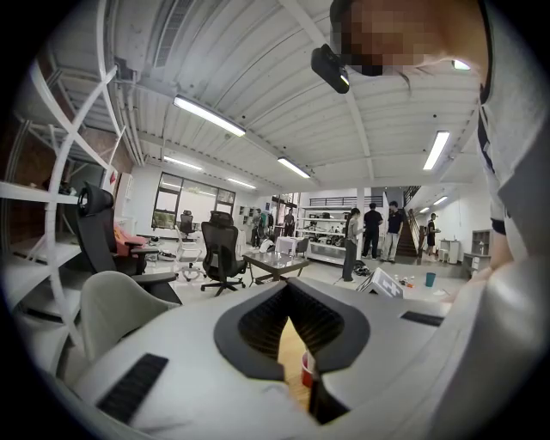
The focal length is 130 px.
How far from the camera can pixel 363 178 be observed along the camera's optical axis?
3505 mm

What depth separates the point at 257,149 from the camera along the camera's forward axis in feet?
9.36

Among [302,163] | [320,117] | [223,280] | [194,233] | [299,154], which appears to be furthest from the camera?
[194,233]

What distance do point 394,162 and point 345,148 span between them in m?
1.34

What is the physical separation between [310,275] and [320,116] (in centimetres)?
294.3

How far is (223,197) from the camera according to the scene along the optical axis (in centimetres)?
463.6

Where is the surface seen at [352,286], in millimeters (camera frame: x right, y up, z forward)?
(1263, -1288, 2022)

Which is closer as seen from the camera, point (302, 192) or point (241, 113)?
point (241, 113)

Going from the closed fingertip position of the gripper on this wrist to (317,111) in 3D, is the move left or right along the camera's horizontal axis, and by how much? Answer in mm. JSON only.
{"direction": "right", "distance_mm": 507}

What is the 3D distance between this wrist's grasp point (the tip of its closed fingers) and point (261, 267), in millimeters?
1244

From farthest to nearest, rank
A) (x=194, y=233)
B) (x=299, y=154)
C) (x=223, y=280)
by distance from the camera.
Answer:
(x=194, y=233), (x=299, y=154), (x=223, y=280)

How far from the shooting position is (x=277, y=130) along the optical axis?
2.16m

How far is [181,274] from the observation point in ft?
5.38

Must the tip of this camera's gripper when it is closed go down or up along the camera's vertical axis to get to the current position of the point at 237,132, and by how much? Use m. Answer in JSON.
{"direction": "up", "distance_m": 1.364}

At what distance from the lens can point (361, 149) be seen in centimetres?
226.9

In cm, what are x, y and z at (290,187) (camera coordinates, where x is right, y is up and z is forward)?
(29.7, 112.4, 501.7)

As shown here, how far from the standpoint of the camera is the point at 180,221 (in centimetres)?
364.7

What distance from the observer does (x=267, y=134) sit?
2.30 meters

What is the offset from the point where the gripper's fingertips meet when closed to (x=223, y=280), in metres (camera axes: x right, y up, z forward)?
(-0.673, -0.669, 1.174)

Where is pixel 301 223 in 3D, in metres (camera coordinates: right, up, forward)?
(0.596, -0.256, 4.272)

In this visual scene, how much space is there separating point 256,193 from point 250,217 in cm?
105.7

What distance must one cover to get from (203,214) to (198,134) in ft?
9.20

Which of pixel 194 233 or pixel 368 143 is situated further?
pixel 194 233

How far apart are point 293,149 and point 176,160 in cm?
310.8

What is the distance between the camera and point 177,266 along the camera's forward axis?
6.078ft

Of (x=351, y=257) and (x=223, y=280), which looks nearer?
(x=223, y=280)

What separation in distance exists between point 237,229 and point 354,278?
2.54m
